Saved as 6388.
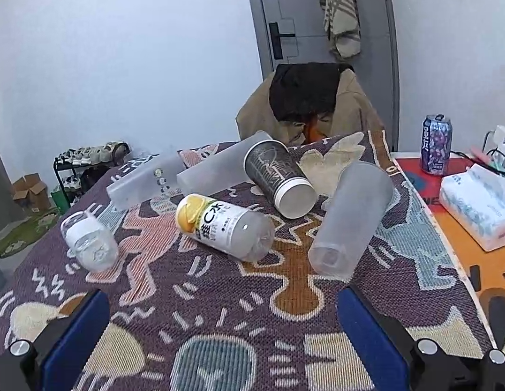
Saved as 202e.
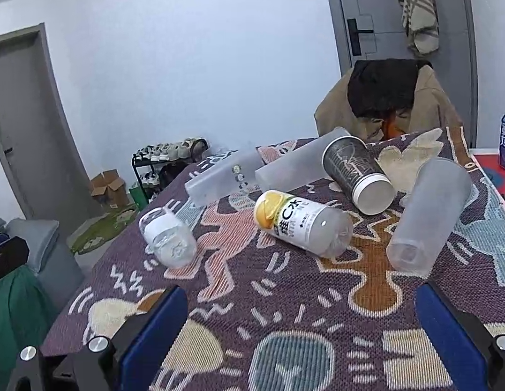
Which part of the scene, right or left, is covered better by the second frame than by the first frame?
left

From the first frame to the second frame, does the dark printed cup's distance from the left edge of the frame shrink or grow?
grow

